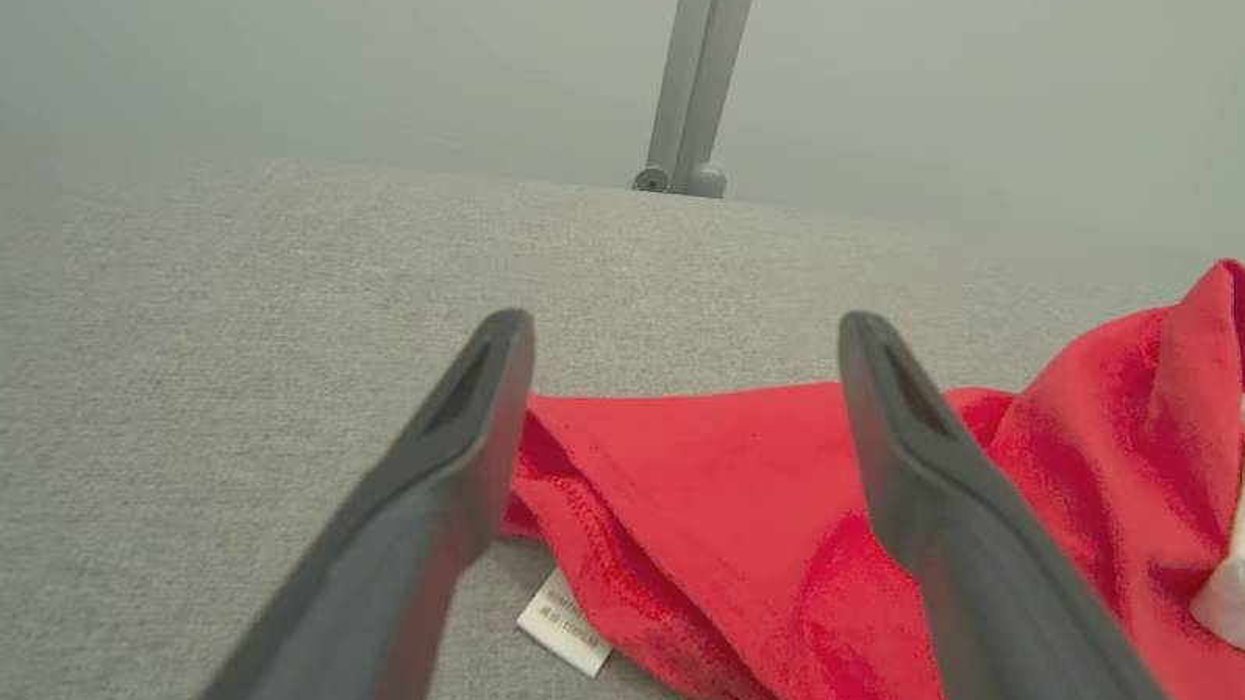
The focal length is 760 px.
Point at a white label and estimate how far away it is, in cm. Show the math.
Location: (564, 621)
Edge pixels: (534, 596), (609, 650)
Apparent size = √((609 − 534)² + (650 − 596)²) = 92 px
Actual size ≈ 2.5 cm
Depth = focal length × actual size / apparent size = 760 × 2.5 / 92 = 20.7 cm
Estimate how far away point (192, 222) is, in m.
0.307
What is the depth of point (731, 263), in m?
0.367
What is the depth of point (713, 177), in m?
0.761
